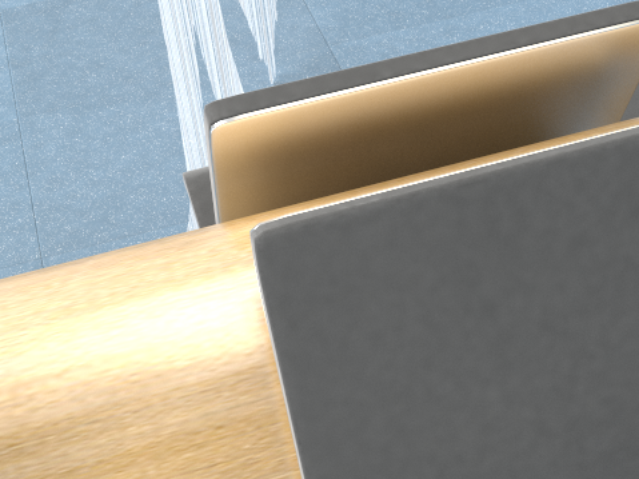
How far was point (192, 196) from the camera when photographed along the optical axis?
71.2 inches

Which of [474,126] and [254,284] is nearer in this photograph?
[254,284]

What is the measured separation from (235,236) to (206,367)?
0.14 metres

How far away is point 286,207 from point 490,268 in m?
0.25

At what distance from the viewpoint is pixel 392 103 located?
47.5 inches

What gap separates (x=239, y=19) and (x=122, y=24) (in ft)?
0.97

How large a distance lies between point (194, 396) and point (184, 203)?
134cm

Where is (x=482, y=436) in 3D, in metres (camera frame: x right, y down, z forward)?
(0.16, 0.19, 1.12)

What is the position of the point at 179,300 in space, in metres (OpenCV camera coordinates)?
(-0.13, 0.06, 1.12)

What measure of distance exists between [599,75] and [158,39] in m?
1.78

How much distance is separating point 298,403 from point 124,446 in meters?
0.18

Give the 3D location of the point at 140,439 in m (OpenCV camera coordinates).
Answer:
(-0.17, 0.19, 1.12)

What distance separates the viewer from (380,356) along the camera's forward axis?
107 centimetres

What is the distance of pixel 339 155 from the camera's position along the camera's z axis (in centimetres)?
127

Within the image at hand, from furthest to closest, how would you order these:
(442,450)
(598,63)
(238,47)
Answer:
(238,47) → (598,63) → (442,450)

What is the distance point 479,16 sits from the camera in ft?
9.34

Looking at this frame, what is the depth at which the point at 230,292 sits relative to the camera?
1125 millimetres

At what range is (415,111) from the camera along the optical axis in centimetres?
124

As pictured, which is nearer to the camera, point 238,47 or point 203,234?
point 203,234

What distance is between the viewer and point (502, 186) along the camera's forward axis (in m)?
1.05

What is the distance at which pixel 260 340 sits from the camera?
1.12 m

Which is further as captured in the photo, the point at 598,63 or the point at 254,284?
the point at 598,63

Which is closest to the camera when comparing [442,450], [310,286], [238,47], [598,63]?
[310,286]
